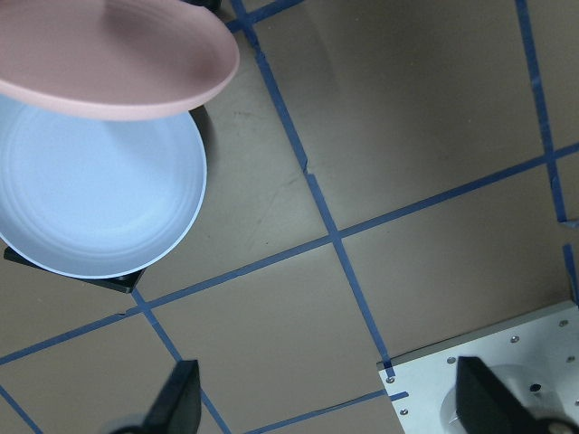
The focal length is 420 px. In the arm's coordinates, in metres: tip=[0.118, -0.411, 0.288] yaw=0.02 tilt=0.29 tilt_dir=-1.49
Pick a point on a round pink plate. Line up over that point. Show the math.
Round pink plate: at (101, 59)
Going straight down, the gripper lands at: (297, 165)
Gap right in the image: about -0.131 m
Gap up in the image: about 0.108 m
Image right, in the arm's axes = (cos(yaw), sin(yaw)) = (cos(0.02), sin(0.02)) = (1.000, 0.020)
Image up, in the arm's axes = (-sin(yaw), cos(yaw)) = (-0.020, 1.000)
Move = gap right * image right + gap up * image up = -0.131 * (1.000, 0.020) + 0.108 * (-0.020, 1.000) = (-0.133, 0.105) m
New position = tip + move = (0.118, -0.411) + (-0.133, 0.105) = (-0.015, -0.306) m
Length of the move = sqrt((-0.133)^2 + 0.105^2) = 0.169 m
Already lined up (within 0.02 m)? 0.169 >= 0.02, so no
